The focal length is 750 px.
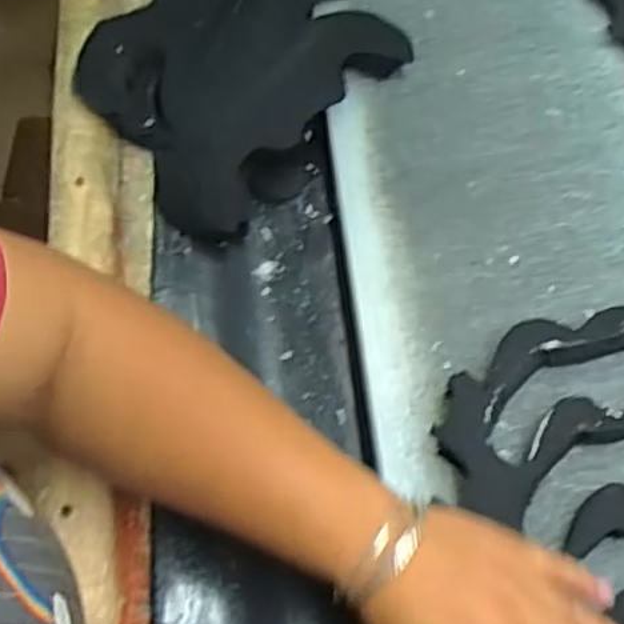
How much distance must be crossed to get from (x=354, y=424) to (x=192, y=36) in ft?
1.095

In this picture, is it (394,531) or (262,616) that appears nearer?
(394,531)

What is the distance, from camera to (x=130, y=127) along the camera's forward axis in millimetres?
586

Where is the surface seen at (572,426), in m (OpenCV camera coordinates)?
(0.162, 0.071, 0.460)

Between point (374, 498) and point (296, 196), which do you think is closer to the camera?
point (374, 498)

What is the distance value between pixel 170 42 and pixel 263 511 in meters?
0.383

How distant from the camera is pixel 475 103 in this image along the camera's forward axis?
61.6 cm

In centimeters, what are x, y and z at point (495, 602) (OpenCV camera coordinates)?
(9.3, 14.6, 38.4)

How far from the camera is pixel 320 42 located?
0.607m

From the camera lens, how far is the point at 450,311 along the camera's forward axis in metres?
0.525

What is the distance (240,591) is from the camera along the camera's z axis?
465 millimetres

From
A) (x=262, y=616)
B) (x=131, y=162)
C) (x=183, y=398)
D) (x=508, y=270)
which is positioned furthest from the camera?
(x=131, y=162)

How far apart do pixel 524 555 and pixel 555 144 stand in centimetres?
33.5

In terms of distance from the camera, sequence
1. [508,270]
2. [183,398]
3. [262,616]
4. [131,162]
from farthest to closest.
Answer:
[131,162] > [508,270] > [262,616] > [183,398]

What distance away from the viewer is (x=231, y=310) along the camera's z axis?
1.822 ft

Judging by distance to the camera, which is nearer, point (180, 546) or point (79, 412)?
point (79, 412)

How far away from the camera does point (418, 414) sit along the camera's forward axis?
1.610 feet

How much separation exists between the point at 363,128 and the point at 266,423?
0.287 m

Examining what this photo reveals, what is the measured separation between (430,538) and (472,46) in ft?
1.390

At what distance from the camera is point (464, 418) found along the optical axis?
46.2 centimetres

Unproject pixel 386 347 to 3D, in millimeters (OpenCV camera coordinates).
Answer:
(51, 24, 515)

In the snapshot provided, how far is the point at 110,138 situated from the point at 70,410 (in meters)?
0.261

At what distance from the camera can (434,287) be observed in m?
0.534
